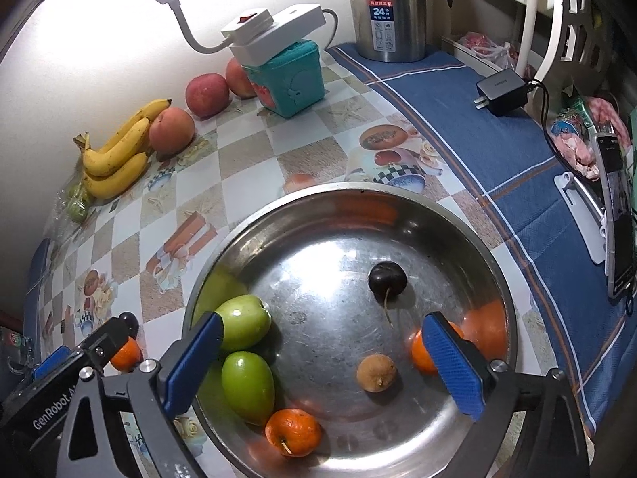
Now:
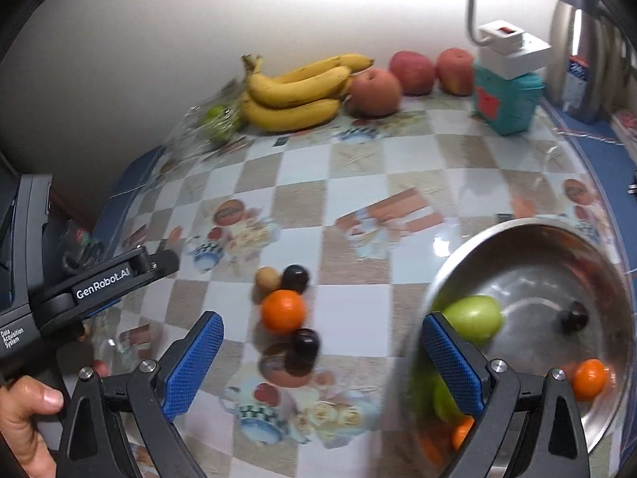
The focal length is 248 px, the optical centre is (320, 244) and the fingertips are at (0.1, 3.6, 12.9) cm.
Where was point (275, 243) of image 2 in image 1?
[116, 299]
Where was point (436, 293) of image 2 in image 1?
[191, 308]
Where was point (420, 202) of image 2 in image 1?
[199, 223]
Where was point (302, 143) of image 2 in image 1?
[126, 202]
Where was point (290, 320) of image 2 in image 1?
[127, 361]
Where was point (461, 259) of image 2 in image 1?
[209, 270]
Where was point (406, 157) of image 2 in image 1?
[191, 184]
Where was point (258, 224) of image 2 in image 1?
[106, 286]
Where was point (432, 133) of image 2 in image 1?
[215, 149]
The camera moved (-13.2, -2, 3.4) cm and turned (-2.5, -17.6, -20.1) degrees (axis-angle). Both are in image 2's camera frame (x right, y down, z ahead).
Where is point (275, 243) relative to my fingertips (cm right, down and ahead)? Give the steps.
Same point in image 1: (116, 299)
Lens distortion: too large to triangulate
Depth by eye ~ 25.9 cm
Right of the camera = (x - centre x) * depth / focal length = (275 - 320) * 25.9 / 248 = -4.7 cm
Down from the camera = (y - centre y) * depth / focal length = (243 - 244) * 25.9 / 248 = -0.1 cm
Offset = (right, down, depth) - fingertips = (-4.7, -0.1, 25.9) - (0.1, 3.6, 12.9) = (-4.8, -3.7, 13.0) cm
Between the fingers? no
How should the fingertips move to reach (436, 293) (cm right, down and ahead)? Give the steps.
Same point in image 1: (191, 308)
Lens distortion: too large to triangulate
Depth by eye ~ 15.7 cm
Right of the camera ~ 8.1 cm
Down from the camera ~ 3.4 cm
Offset = (right, down, depth) - fingertips = (8.1, 3.4, 15.7) - (0.1, 3.6, 12.9) = (8.0, -0.2, 2.8) cm
Between the fingers? no
